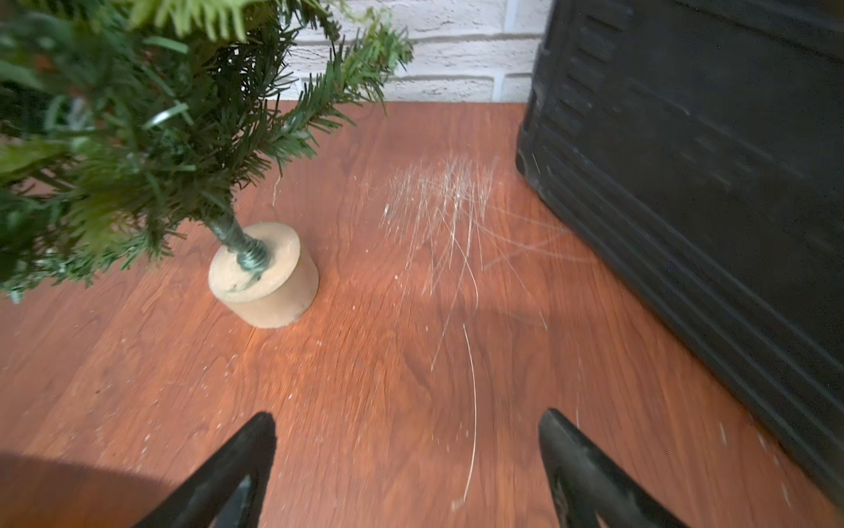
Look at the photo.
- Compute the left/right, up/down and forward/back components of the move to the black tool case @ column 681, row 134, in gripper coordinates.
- right 14.8 cm; up 7.2 cm; forward 11.1 cm
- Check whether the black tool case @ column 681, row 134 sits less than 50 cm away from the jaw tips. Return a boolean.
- true
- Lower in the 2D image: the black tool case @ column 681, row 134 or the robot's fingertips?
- the robot's fingertips
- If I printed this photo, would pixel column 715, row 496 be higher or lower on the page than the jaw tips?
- lower
